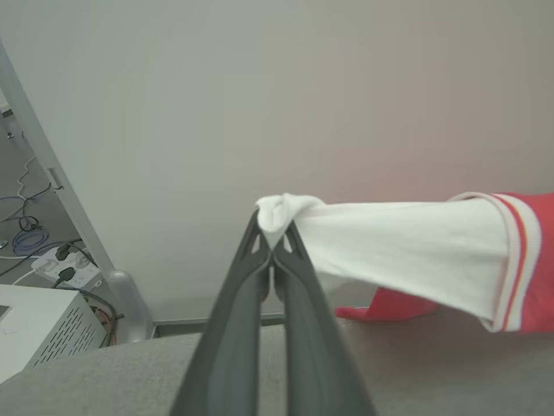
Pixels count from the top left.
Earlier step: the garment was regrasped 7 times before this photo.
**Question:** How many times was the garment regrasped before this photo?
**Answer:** 7 times

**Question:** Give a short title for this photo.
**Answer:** Gripper pinching white fabric

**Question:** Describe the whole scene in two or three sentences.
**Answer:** A dark gripper reaches up from the bottom of the view and pinches the tip of a white cloth with red trim, which joins red fabric on the right. Behind it is a plain pale panel, with a grey surface below. On the left are a white box with vents, a power strip and some tangled cables.

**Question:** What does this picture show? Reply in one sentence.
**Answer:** A dark two-fingered gripper is holding the end of a white piece of fabric that is part of a red and white garment.

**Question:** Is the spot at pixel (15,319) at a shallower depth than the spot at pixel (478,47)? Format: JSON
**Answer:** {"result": false}

